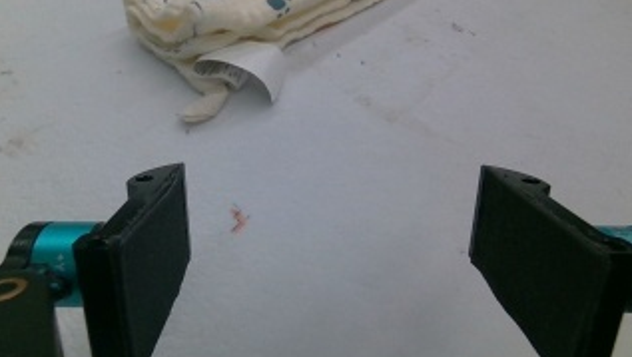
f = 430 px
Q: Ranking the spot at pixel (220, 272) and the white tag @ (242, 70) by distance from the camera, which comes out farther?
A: It's the white tag @ (242, 70).
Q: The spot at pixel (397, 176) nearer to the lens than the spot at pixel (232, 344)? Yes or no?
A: no
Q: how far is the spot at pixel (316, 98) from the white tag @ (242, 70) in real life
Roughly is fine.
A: About 4 centimetres apart.
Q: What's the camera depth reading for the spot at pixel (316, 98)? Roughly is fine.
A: Its depth is about 22 centimetres.
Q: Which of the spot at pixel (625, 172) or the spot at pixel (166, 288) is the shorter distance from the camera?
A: Going with the spot at pixel (166, 288).
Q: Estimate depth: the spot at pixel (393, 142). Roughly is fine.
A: Somewhere near 20 centimetres.
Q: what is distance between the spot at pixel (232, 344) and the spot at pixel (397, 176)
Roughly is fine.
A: Around 10 centimetres.
